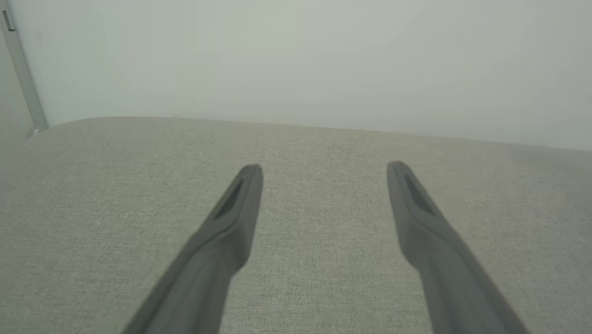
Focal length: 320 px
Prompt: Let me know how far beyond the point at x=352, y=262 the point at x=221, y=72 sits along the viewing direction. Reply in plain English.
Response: Close to 0.384 m.

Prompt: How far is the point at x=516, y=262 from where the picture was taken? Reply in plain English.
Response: 0.262 m from the camera.

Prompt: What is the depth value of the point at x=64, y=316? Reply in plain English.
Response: Estimated at 0.225 m.

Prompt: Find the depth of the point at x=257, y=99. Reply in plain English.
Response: Somewhere near 0.669 m.

